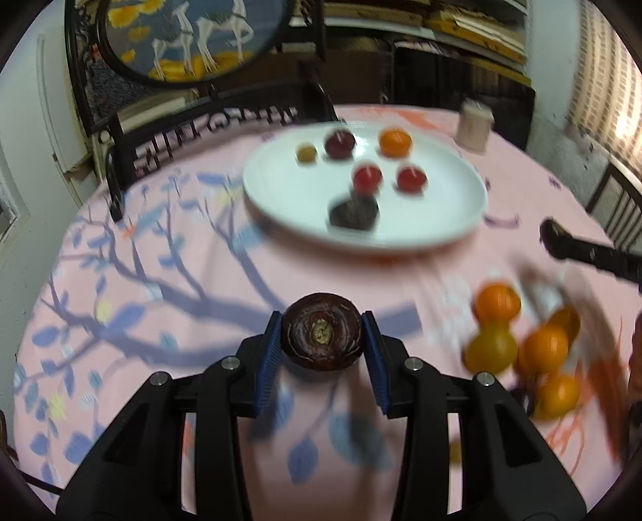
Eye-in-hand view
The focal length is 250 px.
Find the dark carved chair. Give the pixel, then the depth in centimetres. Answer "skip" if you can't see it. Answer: column 161, row 136, 28.4 cm
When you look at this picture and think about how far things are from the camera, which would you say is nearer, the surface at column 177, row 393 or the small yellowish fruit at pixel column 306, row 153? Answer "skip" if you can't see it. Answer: The surface at column 177, row 393
